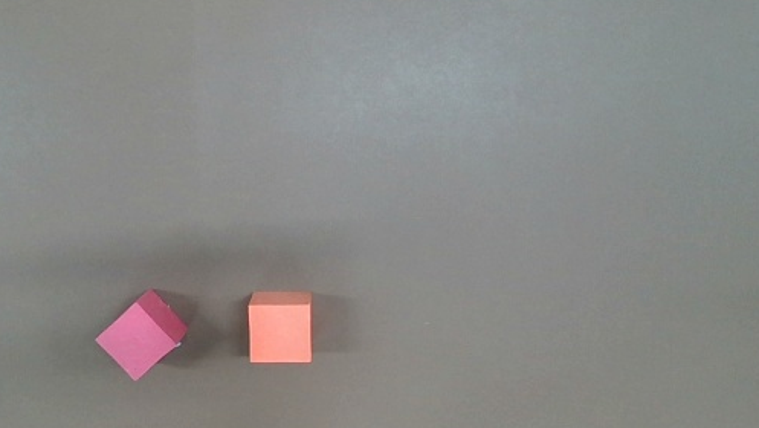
In the camera view, does sliding the crimson cube at (144, 333) toward the orange cube at (281, 327) mean moving it left or right? Right.
Suppose the crimson cube at (144, 333) and the orange cube at (281, 327) trade spots. Would the crimson cube at (144, 333) then be the one farther left in the image? No.
